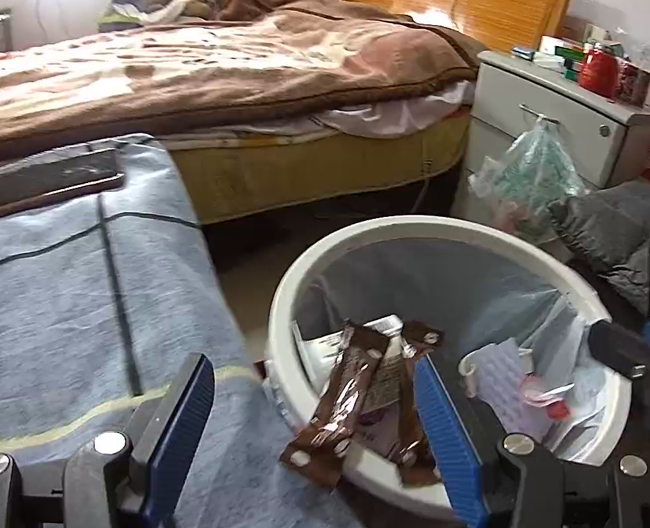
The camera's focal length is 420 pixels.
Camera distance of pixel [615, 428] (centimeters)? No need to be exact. It's about 18 cm away.
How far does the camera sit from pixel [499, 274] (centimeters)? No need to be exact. I'd say 33 cm.
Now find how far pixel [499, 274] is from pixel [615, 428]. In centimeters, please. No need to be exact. About 17 cm.
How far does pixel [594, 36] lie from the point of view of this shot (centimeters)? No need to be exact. 89 cm from the camera.
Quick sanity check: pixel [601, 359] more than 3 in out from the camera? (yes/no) yes
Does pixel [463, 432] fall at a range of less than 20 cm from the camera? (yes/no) yes
